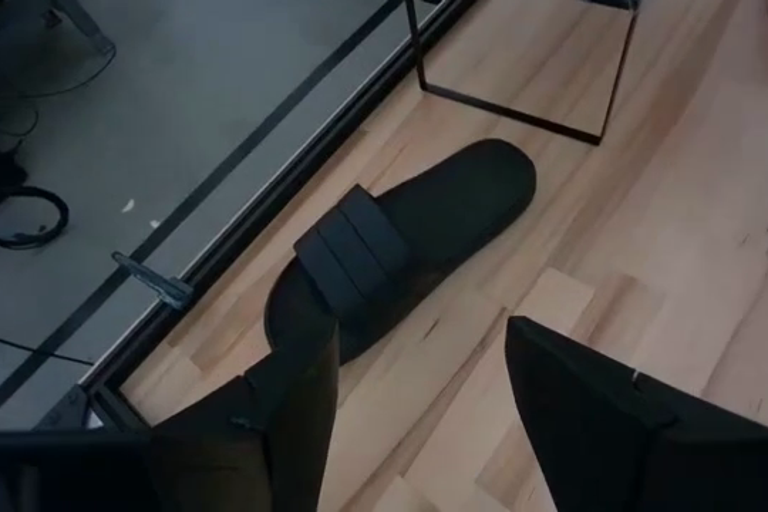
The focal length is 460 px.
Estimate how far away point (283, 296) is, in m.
0.389
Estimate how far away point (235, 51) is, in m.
2.126
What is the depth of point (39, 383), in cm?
147.2
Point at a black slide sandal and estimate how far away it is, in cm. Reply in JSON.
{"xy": [380, 251], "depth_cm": 35.0}
